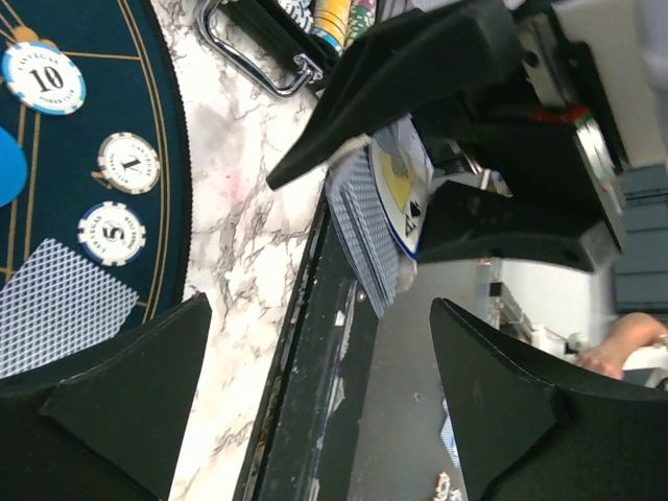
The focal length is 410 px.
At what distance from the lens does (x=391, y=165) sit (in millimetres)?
194

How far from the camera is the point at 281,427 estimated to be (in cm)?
36.3

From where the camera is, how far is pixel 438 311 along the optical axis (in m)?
0.138

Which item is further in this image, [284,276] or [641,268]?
[641,268]

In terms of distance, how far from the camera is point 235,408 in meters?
0.324

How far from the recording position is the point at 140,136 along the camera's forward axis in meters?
0.274

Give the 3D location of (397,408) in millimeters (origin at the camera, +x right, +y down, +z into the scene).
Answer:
(76, 194, 518)

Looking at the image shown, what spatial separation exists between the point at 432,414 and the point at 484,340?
1.801 feet

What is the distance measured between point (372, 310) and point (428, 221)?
0.968ft

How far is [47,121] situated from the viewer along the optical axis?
9.09 inches

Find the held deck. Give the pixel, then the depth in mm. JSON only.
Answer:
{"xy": [381, 209], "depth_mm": 174}

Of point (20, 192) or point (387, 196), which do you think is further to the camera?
point (20, 192)

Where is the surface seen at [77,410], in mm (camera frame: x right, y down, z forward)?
(-47, 28, 74)

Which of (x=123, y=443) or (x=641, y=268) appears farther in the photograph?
(x=641, y=268)

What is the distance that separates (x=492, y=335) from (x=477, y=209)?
0.099 m

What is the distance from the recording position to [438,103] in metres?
0.177

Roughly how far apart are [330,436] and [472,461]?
33.3 centimetres

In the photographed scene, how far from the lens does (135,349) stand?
9.5cm
